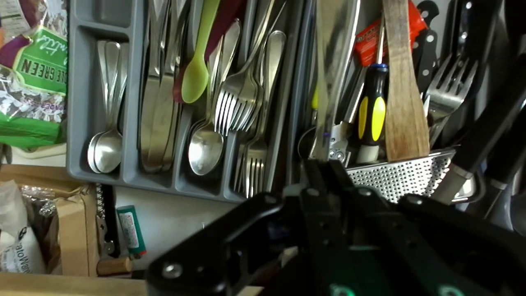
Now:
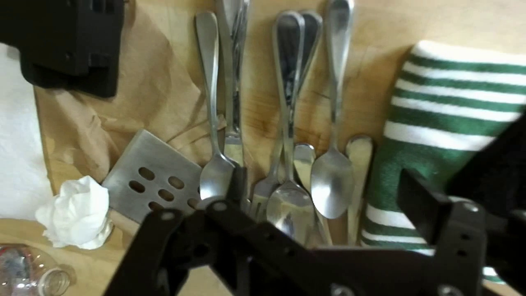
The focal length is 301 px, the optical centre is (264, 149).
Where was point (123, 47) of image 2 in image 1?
out of view
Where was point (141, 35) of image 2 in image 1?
out of view
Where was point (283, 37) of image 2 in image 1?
out of view
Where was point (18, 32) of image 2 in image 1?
out of view
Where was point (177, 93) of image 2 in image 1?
out of view
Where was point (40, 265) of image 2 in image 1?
out of view
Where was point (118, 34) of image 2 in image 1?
out of view
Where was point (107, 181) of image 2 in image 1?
out of view
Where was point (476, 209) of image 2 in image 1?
on the gripper
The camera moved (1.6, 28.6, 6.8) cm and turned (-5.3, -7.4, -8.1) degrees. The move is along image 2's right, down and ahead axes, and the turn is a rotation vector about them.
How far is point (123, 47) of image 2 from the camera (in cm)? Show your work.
Same point in image 1: out of view, so can't triangulate
Estimated depth ~ 24.0 cm
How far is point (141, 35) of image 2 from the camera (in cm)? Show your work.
Same point in image 1: out of view, so can't triangulate
Estimated depth ~ 23.5 cm
